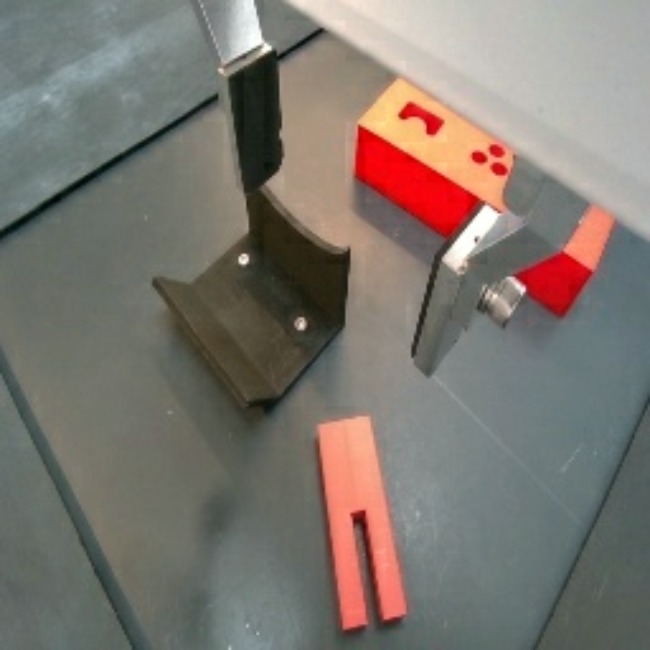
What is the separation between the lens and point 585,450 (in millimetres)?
298

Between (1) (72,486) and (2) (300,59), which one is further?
(2) (300,59)

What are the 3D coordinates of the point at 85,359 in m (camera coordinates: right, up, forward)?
(-0.195, -0.022, 0.330)

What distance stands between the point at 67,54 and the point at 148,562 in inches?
15.31

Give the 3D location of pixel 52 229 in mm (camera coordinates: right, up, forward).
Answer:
(-266, 72, 393)

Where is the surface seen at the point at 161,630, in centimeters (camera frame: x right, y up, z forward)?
(-9.9, -14.5, 24.7)

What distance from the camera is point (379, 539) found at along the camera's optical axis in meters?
0.256

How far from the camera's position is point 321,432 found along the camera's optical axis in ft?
0.943

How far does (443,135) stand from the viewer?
37.9cm

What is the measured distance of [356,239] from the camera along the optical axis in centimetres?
38.9

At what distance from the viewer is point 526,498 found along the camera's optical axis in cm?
28.2

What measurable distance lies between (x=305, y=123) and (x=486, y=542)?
37.6 centimetres

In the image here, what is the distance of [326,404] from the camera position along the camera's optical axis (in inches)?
12.35

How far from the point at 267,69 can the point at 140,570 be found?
246mm

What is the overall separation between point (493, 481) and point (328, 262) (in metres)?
0.172

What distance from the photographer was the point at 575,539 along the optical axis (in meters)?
0.270

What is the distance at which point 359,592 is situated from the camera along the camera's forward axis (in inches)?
9.56

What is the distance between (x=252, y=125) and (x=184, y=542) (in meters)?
0.215

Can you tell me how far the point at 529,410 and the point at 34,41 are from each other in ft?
1.738

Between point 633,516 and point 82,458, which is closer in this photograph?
point 633,516

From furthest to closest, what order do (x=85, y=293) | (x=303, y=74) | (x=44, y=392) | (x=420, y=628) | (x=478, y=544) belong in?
(x=303, y=74) → (x=85, y=293) → (x=44, y=392) → (x=478, y=544) → (x=420, y=628)

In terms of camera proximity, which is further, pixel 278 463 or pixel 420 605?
pixel 278 463

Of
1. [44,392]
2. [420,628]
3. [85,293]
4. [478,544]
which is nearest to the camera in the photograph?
[420,628]
